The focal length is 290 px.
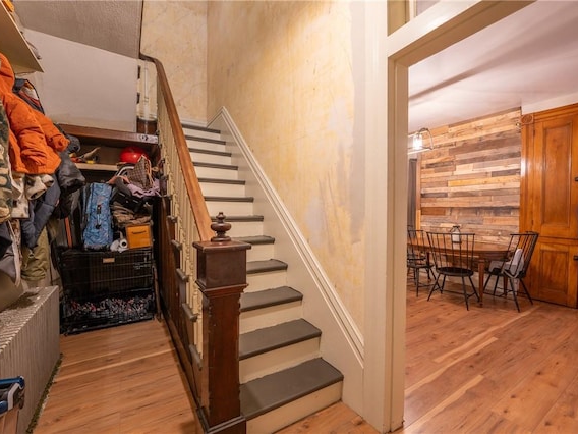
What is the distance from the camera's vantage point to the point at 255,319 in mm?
1950

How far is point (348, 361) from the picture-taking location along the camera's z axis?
1.71 m

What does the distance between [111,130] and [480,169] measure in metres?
4.84

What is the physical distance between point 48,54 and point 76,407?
10.4 feet

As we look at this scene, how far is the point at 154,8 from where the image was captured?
4.18 metres

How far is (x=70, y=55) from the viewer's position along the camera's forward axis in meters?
3.04

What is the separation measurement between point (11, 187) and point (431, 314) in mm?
3547

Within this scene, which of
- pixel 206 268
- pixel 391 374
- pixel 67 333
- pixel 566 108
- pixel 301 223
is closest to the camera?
pixel 206 268

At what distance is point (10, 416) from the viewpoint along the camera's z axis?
911 mm

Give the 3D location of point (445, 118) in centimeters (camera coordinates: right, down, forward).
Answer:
(240, -150, 444)

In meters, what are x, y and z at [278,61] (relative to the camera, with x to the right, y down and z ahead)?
(-0.09, -1.30, 2.47)

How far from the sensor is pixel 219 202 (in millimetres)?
2730

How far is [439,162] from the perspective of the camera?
15.9 ft

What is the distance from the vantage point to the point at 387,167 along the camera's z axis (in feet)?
4.77

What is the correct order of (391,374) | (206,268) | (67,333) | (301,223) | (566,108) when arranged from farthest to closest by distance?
(566,108) → (67,333) → (301,223) → (391,374) → (206,268)

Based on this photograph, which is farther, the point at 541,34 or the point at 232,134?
the point at 232,134

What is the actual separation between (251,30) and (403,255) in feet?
8.81

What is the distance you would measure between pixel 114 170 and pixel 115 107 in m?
0.80

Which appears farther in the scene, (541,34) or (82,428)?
(541,34)

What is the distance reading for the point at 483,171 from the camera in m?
4.24

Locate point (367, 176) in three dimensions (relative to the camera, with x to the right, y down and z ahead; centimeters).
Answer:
(42, -21, 156)

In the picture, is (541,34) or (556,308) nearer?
(541,34)

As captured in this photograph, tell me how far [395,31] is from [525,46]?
1.93 meters
